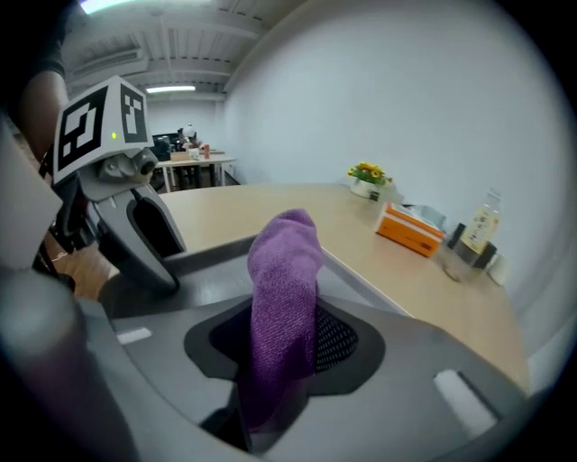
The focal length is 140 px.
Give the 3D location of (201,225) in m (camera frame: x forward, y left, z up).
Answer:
(0.225, 0.157, 0.007)

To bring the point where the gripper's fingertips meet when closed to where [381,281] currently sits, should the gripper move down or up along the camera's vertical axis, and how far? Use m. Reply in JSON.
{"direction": "down", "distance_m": 0.028}

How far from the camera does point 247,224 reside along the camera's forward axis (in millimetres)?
251

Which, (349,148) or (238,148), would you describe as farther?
(238,148)

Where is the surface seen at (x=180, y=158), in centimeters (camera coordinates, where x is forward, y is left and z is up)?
(110.2, 110.6, 73.1)

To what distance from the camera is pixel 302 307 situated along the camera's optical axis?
78mm

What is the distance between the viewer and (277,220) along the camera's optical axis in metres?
0.110

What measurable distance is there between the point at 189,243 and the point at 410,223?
432 mm

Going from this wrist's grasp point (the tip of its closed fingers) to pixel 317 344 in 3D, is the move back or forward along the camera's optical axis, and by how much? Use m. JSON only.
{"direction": "back", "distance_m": 0.031}

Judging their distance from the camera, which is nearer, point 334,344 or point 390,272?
point 334,344

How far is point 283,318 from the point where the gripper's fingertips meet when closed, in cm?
3.4

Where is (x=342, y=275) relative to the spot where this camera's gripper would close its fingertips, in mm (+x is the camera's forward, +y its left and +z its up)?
(48, -74, -5)

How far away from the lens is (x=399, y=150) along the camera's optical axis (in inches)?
20.47

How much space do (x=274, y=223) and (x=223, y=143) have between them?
4.154 m

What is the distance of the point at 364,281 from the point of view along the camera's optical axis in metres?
0.137

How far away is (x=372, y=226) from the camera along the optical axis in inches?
13.21

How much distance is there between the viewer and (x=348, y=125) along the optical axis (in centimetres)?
70.0

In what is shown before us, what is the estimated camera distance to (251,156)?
1.932 metres

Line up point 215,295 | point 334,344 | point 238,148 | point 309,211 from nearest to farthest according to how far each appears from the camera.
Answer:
1. point 334,344
2. point 215,295
3. point 309,211
4. point 238,148

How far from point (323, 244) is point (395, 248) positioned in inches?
7.22

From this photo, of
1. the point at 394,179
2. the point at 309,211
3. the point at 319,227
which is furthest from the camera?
the point at 394,179

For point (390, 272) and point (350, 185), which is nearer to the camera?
point (390, 272)

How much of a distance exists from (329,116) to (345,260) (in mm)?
1040

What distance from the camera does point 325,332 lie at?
0.071m

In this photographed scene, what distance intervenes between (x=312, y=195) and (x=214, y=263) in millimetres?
416

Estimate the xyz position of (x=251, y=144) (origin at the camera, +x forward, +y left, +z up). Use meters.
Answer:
(1.826, 0.532, 1.267)

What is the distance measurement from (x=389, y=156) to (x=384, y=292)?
2.467 ft
